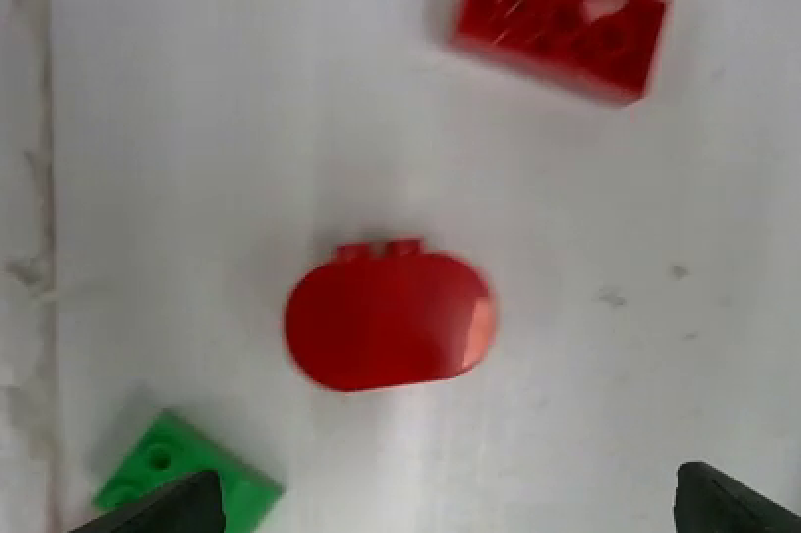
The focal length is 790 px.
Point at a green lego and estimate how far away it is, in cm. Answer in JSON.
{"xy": [169, 450], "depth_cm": 23.3}
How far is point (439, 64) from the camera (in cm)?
25.2
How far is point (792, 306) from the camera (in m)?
0.299
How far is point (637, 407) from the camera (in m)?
0.289
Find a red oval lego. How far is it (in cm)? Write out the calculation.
Location: (399, 316)
Endpoints: (284, 327), (492, 299)
Apparent span = √((492 - 284)² + (327 - 299)²) = 210 px
Actual span ≈ 6.2 cm
Distance from the camera = focal length × actual span / apparent span = 790 × 6.2 / 210 = 23.3 cm
